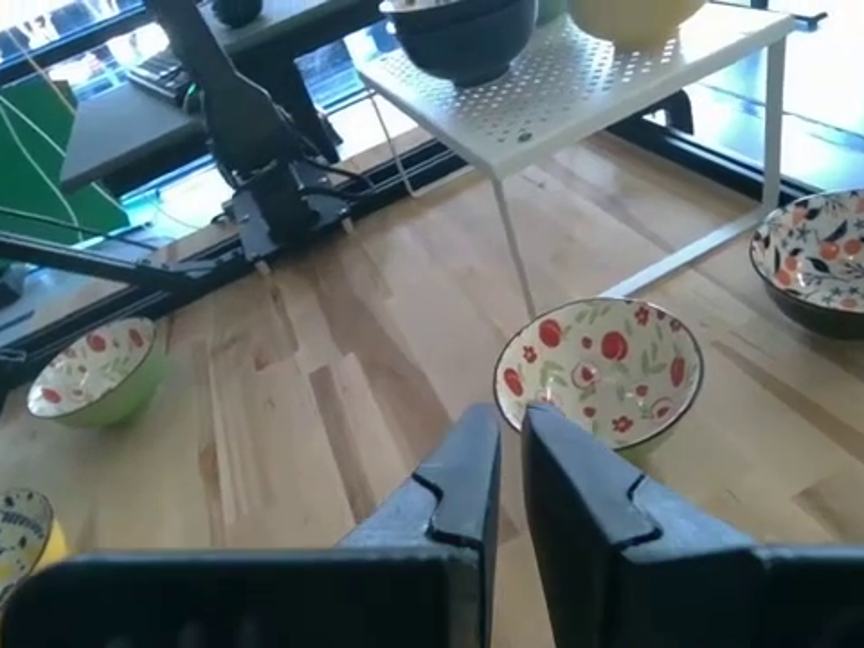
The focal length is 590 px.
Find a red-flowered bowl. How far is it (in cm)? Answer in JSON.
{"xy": [81, 371], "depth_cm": 55.2}
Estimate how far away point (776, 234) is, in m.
0.396
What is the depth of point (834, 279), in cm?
39.8
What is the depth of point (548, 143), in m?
0.361
